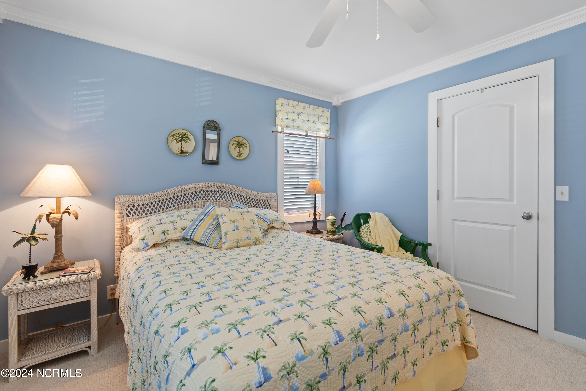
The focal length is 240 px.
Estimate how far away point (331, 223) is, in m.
2.871
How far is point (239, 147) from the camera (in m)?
2.749
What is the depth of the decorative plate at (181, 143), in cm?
241.8
